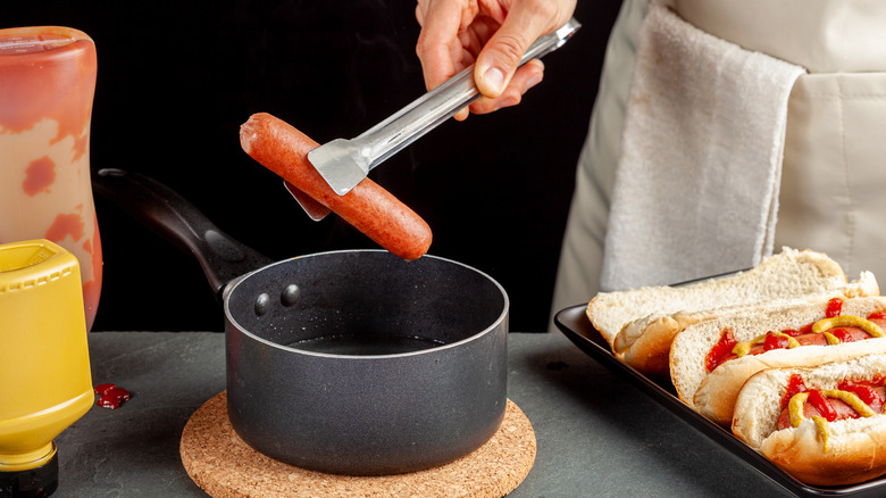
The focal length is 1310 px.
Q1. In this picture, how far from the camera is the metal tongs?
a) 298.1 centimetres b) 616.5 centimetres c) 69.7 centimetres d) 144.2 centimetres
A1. c

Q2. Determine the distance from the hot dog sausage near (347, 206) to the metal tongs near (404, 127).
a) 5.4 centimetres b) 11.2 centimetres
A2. a

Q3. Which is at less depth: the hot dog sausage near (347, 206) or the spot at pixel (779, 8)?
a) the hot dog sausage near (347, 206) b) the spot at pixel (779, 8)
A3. a

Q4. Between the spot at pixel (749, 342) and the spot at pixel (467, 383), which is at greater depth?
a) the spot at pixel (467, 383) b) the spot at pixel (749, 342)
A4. b

